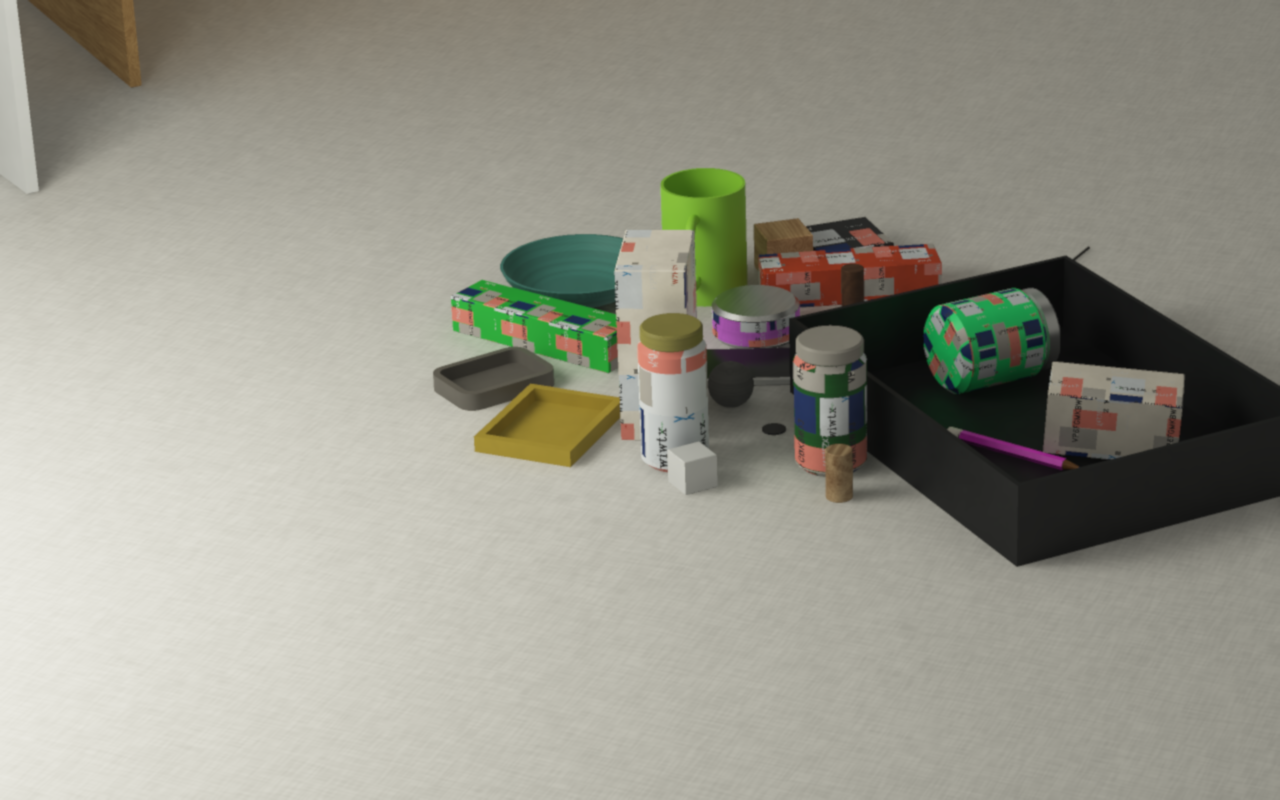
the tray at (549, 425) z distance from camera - 3.03 m.
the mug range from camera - 3.24 m.
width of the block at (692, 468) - 0.04 m.
